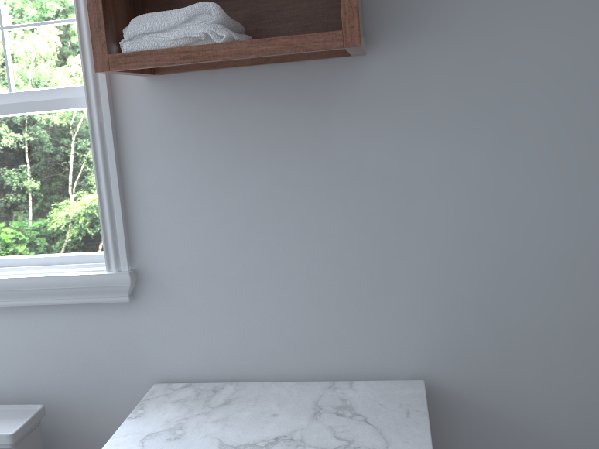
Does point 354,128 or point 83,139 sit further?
point 83,139

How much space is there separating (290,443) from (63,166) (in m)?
12.9

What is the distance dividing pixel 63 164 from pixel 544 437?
42.4ft

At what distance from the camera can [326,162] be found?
1971 mm

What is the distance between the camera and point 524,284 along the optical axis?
1.96 m

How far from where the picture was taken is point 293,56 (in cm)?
190

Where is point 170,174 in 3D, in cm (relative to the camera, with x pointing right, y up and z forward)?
(-39, 15, 204)

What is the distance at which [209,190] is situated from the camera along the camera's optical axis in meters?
2.03

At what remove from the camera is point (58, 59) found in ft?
45.1

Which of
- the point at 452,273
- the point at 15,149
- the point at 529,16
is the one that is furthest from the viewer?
the point at 15,149

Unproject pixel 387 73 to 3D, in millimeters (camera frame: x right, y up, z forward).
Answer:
(244, 421, 1904)

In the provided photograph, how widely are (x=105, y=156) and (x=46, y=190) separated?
12.3 meters

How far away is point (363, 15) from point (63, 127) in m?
12.9

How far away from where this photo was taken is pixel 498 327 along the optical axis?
6.55 feet

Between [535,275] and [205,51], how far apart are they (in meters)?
1.10

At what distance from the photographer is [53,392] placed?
222cm

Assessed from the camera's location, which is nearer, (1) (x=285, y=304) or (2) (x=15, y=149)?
(1) (x=285, y=304)

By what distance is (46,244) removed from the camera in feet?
44.3

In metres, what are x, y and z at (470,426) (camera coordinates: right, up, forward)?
(0.50, -0.59, 2.06)

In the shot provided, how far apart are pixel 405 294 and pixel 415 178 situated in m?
0.34

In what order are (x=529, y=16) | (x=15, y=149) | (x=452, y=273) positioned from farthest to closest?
(x=15, y=149)
(x=452, y=273)
(x=529, y=16)

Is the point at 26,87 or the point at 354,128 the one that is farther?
the point at 26,87

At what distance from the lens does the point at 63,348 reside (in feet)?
7.18
